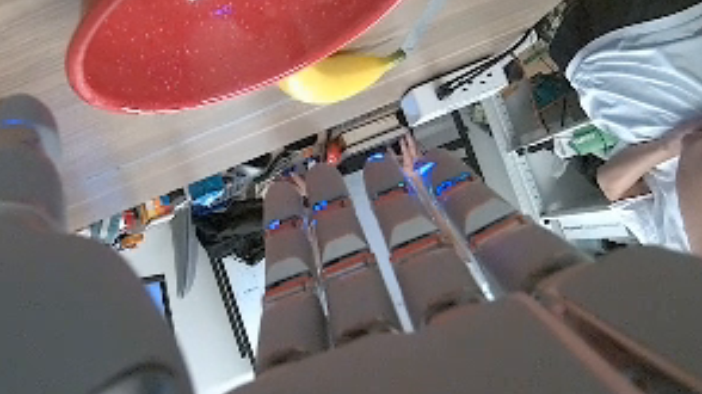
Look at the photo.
Question: Point to a banana.
Answer: (x=347, y=77)

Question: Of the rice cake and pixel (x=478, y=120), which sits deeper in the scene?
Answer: Not visible.

